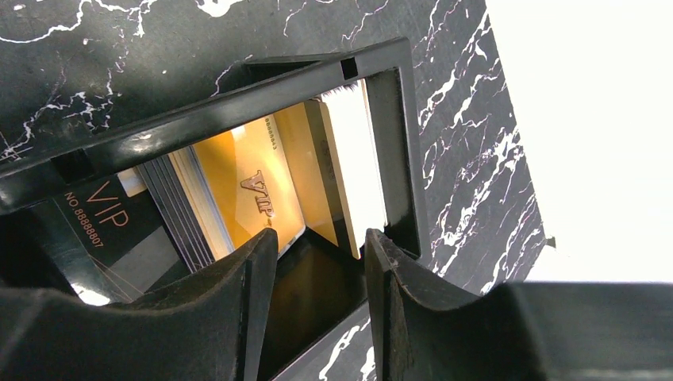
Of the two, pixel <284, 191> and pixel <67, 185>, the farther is pixel <284, 191>.
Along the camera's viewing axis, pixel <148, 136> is 90 mm out.
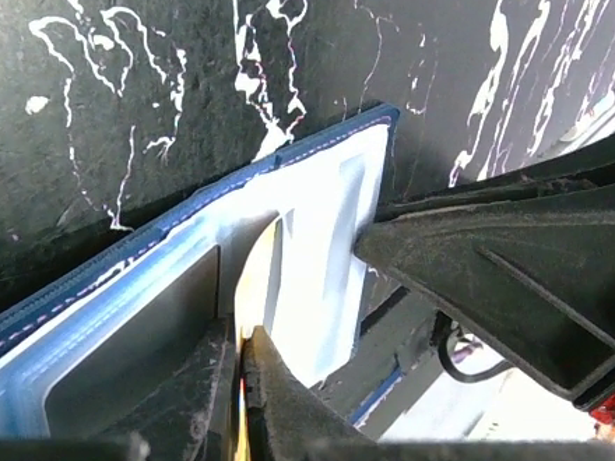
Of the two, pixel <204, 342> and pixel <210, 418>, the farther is pixel <204, 342>.
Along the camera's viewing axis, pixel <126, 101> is 107 mm out.
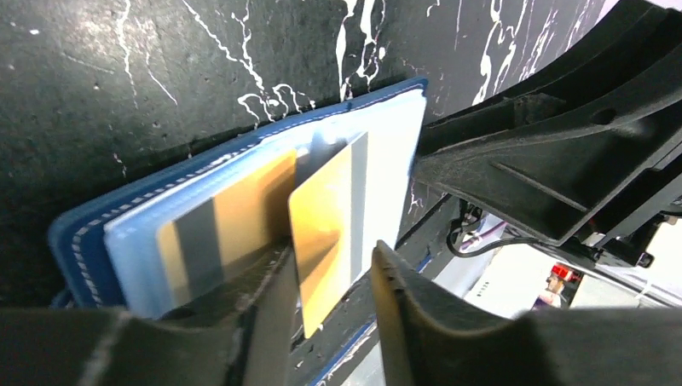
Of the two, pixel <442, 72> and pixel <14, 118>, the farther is pixel <442, 72>.
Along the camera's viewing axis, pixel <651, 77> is 143 mm out.
